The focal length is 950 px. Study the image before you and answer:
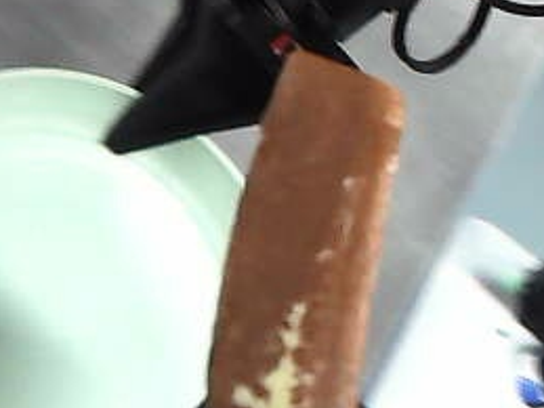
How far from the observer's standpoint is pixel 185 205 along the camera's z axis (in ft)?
1.355

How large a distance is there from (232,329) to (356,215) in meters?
0.016

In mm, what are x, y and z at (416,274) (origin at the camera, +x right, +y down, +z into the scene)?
(86, 42, 568)

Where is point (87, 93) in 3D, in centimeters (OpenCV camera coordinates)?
(-7.3, -4.4, 37.9)

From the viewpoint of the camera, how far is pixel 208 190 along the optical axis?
0.411 metres

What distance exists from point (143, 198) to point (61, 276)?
49 millimetres

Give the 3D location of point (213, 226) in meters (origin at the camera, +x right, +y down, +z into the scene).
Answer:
(-0.026, 0.010, 0.416)

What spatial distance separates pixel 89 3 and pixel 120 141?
0.663ft

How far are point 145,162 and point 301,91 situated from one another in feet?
1.022

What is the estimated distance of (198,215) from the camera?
0.415 m

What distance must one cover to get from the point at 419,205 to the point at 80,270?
10.81 inches

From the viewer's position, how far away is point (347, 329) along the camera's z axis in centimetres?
9.0

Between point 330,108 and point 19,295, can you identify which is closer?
point 330,108

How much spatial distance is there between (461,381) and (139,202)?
0.225 metres

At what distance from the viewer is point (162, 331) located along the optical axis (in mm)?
395

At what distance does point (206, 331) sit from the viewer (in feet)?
1.322

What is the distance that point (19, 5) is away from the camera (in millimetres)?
534

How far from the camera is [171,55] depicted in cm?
38.0

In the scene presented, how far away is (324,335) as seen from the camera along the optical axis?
89 mm

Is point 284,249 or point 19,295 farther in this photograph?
point 19,295
